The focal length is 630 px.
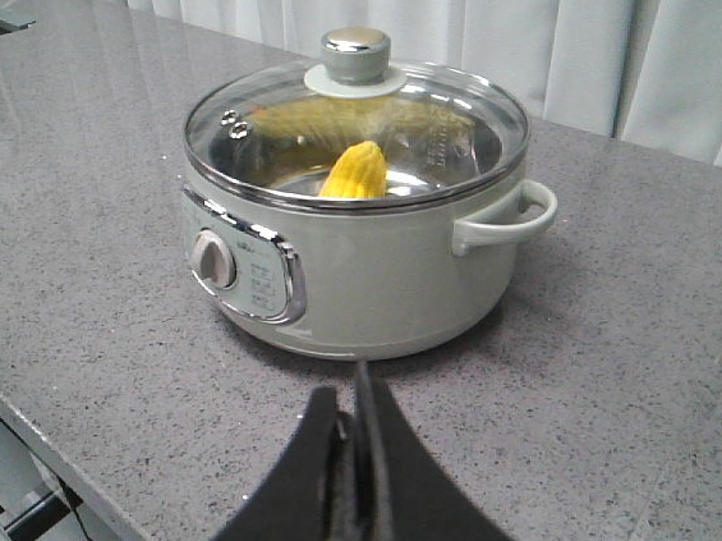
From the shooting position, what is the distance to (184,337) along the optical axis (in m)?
0.464

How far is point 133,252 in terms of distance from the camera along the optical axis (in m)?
0.550

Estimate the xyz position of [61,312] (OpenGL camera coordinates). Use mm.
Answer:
(-233, -33, -486)

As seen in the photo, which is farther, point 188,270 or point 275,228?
point 188,270

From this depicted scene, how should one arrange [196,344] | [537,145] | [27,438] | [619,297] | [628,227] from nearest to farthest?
[27,438] < [196,344] < [619,297] < [628,227] < [537,145]

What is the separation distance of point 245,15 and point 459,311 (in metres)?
0.758

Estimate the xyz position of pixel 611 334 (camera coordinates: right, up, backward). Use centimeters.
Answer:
(18.3, -4.7, -47.0)

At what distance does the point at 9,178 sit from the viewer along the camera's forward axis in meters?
0.655

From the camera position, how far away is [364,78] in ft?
1.372

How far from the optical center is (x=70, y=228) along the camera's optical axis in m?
0.579

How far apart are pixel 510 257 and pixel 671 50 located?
0.370 m

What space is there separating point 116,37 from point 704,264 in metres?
0.931

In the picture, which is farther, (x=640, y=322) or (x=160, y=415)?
(x=640, y=322)

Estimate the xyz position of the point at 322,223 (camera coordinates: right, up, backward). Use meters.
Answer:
(-0.021, 0.026, -0.351)

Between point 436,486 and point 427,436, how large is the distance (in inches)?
12.81

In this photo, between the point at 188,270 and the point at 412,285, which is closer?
the point at 412,285

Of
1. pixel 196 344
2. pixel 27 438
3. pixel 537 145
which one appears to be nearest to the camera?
pixel 27 438

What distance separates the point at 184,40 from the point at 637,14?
685 millimetres

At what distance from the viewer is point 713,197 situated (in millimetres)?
625

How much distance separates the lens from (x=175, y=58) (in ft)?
3.120

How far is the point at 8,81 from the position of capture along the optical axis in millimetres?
877

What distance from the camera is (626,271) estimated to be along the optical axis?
0.531 metres

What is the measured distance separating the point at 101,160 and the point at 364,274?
44.5 cm
